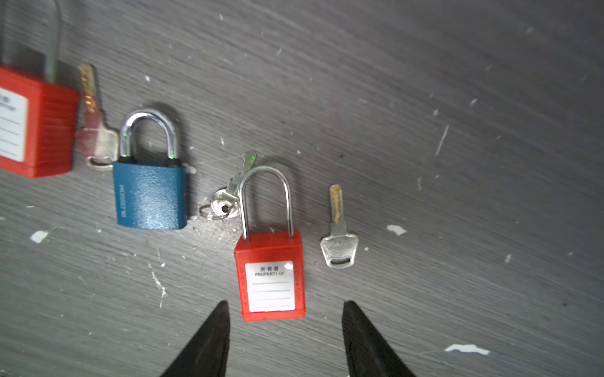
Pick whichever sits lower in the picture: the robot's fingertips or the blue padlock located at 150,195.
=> The robot's fingertips
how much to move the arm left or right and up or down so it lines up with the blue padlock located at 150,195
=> 0.074m to the left and 0.033m up
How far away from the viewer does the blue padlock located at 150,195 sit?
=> About 0.115m
